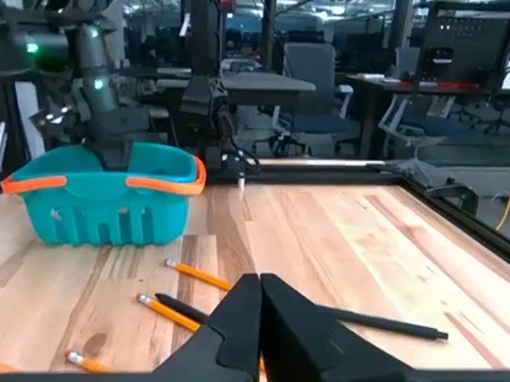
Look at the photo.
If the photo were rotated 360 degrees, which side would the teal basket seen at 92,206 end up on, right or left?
left
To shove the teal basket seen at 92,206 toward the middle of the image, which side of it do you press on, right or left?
left
